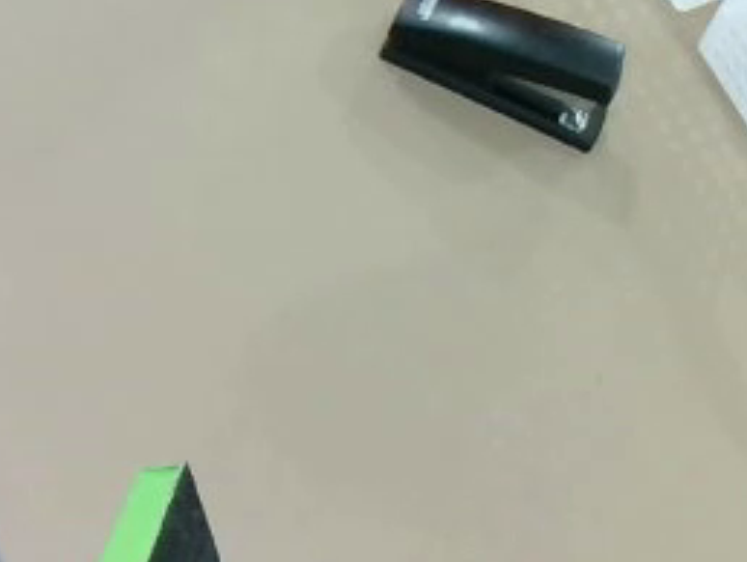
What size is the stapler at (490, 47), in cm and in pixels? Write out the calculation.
Physical span ≈ 11.0 cm
Opposite edges: (401, 7), (609, 102)
Span in pixels = √((609 - 401)² + (102 - 7)²) = 229 px
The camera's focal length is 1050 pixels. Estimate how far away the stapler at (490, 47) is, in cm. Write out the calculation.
Depth = focal length · physical span / span in pixels = 1050 · 11.0 / 229 = 50.4 cm
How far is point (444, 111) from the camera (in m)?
0.530
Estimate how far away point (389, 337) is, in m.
0.477
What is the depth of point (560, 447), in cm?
47.0
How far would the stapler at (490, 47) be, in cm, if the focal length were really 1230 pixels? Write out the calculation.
Depth = focal length · physical span / span in pixels = 1230 · 11.0 / 229 = 59.1 cm
